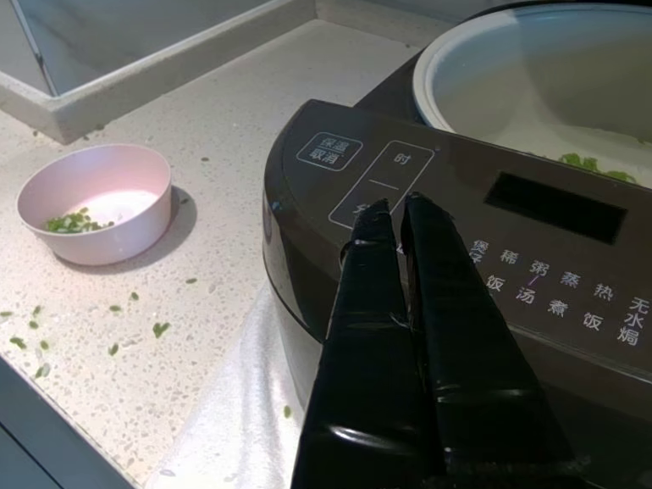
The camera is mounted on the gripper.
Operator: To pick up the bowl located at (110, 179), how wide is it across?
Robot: 11.9 centimetres.
